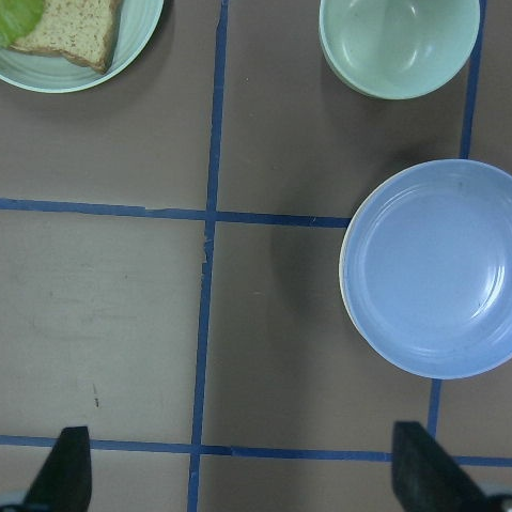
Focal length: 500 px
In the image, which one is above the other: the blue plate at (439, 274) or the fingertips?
The blue plate at (439, 274)
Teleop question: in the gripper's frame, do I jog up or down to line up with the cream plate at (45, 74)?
Up
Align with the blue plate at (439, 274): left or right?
Right
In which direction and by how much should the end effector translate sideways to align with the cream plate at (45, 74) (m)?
Left 0.159m
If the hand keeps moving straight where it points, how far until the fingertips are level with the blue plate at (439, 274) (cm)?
33.2cm
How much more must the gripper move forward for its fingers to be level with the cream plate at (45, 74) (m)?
0.324m
